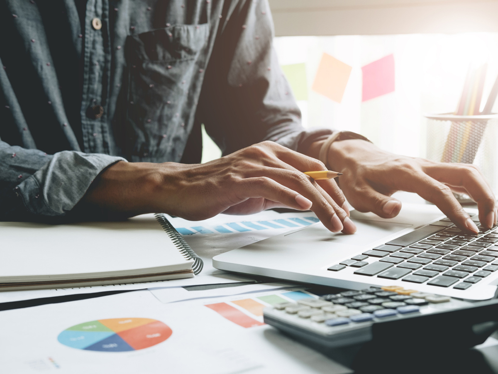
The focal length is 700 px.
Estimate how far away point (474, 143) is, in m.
0.848
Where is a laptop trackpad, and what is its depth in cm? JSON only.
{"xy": [355, 239], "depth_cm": 60.9}
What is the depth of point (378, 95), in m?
1.047
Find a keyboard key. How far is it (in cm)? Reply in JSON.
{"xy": [415, 236], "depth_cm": 61.0}
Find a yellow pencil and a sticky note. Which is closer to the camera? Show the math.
Yellow pencil: pixel (323, 174), depth ≈ 65.1 cm
Sticky note: pixel (331, 77), depth ≈ 107.2 cm
Comparison: 65.1 < 107.2
Closer to the camera: yellow pencil
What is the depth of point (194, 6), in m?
0.917
